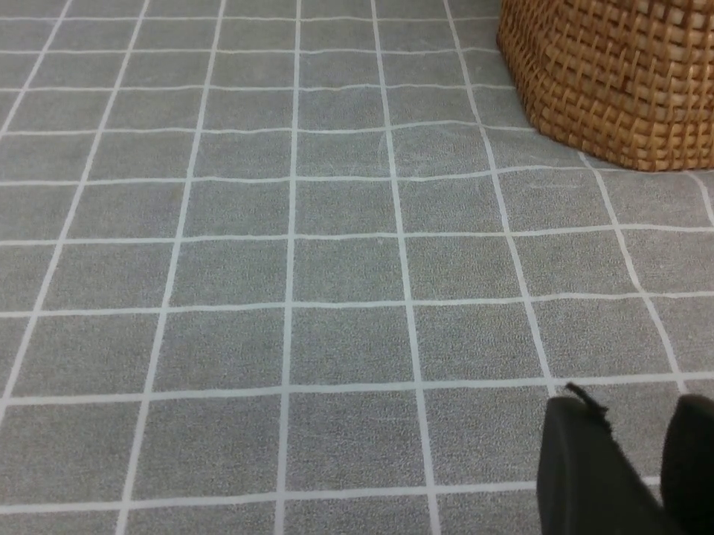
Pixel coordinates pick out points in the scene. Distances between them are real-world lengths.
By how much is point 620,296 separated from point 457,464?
10.3 centimetres

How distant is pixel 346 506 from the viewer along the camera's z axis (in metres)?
0.209

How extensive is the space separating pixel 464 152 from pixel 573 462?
0.845 ft

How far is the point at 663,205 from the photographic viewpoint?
1.010ft

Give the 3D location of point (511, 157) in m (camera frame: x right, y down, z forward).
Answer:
(0.076, -0.054, 0.329)

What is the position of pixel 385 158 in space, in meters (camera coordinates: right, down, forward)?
(0.014, -0.053, 0.327)

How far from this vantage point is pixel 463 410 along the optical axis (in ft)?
0.762

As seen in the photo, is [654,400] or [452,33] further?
[452,33]

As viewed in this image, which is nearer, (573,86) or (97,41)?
(573,86)

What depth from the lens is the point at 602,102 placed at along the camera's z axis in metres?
0.312

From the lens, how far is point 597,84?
0.309 metres

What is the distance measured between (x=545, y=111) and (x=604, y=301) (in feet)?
0.372

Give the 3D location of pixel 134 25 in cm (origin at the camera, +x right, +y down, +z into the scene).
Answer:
(-13.4, -14.6, 41.0)

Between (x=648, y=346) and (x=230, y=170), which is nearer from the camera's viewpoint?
(x=648, y=346)

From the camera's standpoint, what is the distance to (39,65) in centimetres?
37.7

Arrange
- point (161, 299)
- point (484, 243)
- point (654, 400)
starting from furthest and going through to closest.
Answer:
1. point (484, 243)
2. point (161, 299)
3. point (654, 400)

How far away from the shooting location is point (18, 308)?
0.851 feet

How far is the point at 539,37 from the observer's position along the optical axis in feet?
1.080

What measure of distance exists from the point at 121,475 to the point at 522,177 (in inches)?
8.46

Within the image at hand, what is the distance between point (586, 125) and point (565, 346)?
4.91 inches

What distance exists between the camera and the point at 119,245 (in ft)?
0.930

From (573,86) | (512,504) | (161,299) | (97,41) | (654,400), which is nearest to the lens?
(512,504)

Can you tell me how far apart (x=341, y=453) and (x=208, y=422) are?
0.153 ft
